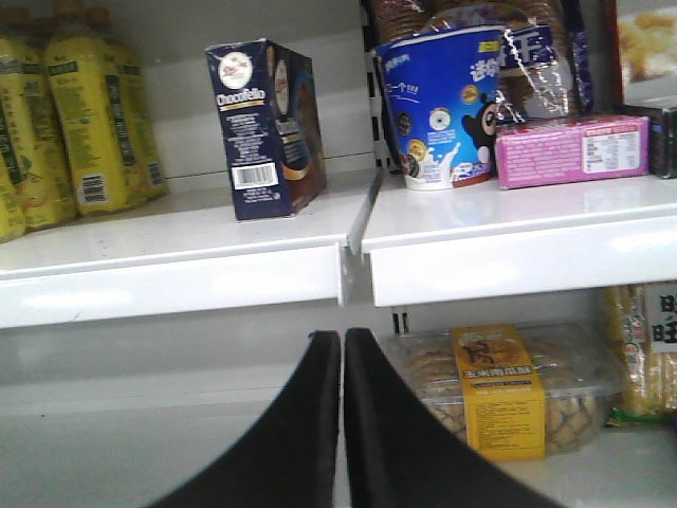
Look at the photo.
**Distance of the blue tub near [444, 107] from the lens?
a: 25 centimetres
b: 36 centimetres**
b

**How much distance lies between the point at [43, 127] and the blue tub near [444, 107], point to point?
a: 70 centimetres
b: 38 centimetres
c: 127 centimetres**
b

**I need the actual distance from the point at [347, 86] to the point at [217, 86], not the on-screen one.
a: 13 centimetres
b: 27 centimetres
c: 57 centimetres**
b

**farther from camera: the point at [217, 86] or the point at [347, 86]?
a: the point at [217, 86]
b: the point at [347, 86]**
b

